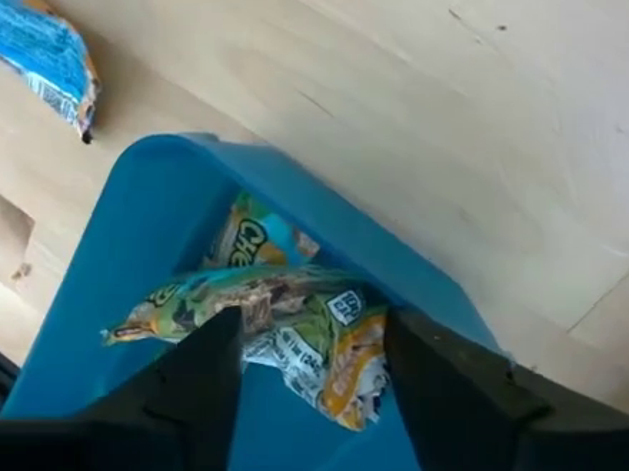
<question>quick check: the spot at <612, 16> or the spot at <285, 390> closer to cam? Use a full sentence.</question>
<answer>Measured from the camera, the closer of the spot at <612, 16> and the spot at <285, 390> is the spot at <612, 16>.</answer>
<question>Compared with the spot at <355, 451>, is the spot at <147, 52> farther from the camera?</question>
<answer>No</answer>
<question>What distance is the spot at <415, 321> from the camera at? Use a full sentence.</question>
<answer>As far as I can tell, the spot at <415, 321> is 10 centimeters from the camera.</answer>
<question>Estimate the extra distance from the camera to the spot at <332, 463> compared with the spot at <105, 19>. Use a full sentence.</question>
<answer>Seen from the camera, the spot at <332, 463> lies further off than the spot at <105, 19> by about 3 centimeters.</answer>
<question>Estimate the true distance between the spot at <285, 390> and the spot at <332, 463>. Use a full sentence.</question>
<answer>Going straight from the spot at <285, 390> to the spot at <332, 463> covers 4 centimeters.</answer>
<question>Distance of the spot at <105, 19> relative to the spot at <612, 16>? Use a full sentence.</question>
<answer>A string stretched from the spot at <612, 16> to the spot at <105, 19> would measure 17 centimeters.</answer>
